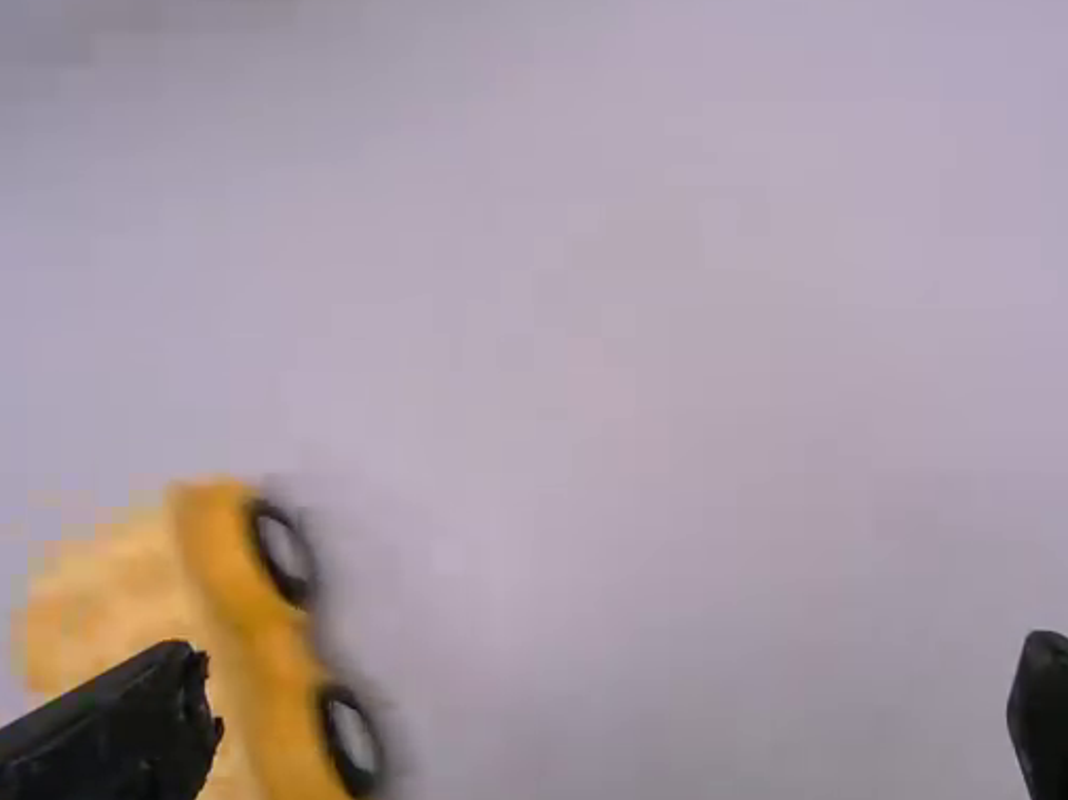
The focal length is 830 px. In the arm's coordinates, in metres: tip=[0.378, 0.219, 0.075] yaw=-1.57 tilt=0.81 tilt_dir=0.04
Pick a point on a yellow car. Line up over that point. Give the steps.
Yellow car: at (210, 570)
Spot straight below the gripper: (632, 688)
Offset right in the image ≈ -0.092 m
Offset up in the image ≈ 0.024 m
Image right, in the arm's axes = (cos(yaw), sin(yaw)) = (cos(-1.57), sin(-1.57)) = (0.001, -1.000)
Image up, in the arm's axes = (-sin(yaw), cos(yaw)) = (1.000, 0.001)
Move = offset right * image right + offset up * image up = -0.092 * (0.001, -1.000) + 0.024 * (1.000, 0.001) = (0.024, 0.092) m
Goal = tip + move = (0.378, 0.219) + (0.024, 0.092) = (0.402, 0.311) m
Distance to move = sqrt(0.024^2 + 0.092^2) = 0.095 m
Lined up to begin with (within 0.02 m)? 0.095 >= 0.02, so no
